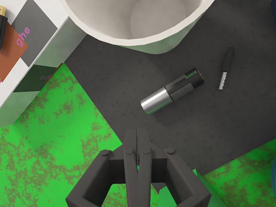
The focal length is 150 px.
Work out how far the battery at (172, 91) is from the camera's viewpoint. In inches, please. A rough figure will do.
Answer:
around 6 in
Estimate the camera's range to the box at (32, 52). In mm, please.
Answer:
around 156 mm
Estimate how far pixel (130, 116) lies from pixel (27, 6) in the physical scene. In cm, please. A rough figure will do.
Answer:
around 16 cm
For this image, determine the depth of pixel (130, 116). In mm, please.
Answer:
around 181 mm
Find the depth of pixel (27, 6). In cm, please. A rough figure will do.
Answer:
around 15 cm
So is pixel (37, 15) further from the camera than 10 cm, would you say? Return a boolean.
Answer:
true
